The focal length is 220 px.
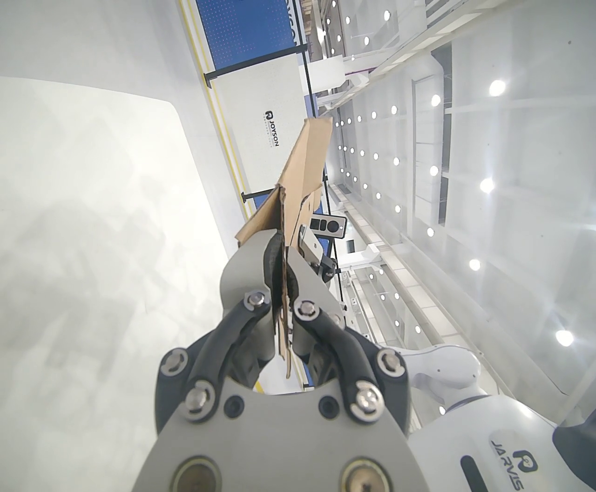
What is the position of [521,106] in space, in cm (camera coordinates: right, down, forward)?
(321.1, -194.8, 269.7)

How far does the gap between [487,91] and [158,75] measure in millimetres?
4444

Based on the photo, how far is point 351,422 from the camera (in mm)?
53

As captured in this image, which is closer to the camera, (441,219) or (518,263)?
(518,263)

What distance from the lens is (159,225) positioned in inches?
15.05

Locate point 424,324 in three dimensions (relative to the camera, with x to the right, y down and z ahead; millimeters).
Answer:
(3141, 1660, 4893)

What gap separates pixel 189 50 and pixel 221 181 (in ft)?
4.539

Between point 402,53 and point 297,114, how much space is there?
313.8 centimetres

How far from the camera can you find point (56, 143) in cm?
22.0

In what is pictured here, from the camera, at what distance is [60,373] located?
0.627ft

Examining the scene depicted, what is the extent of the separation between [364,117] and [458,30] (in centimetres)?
333.5

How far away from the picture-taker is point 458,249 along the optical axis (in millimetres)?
4332

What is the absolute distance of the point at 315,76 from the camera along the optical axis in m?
4.230

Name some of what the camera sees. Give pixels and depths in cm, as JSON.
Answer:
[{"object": "ceiling", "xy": [464, 139], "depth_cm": 369.7}]

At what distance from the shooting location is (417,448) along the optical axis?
0.392 meters

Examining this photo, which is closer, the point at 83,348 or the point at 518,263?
the point at 83,348

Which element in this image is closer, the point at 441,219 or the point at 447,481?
the point at 447,481

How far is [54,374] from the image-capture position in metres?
0.186
